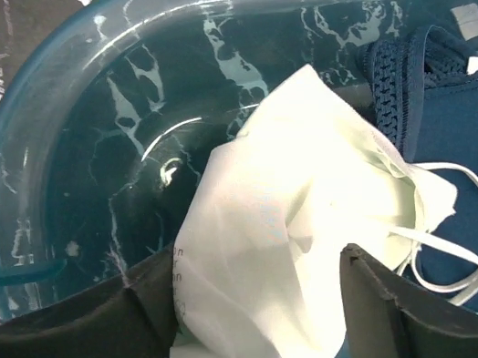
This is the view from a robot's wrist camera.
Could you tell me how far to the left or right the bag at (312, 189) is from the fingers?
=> right by 1.9 cm
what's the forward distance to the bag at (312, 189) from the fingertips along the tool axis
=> approximately 1.5 cm
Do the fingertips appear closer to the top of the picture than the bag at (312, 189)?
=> no
